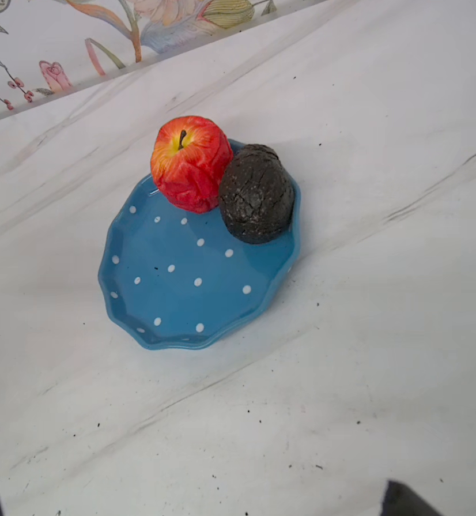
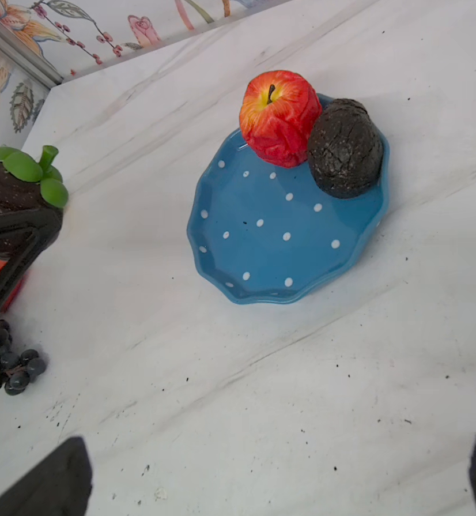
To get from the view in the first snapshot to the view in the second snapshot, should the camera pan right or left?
Left
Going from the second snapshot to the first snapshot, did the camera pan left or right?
Right
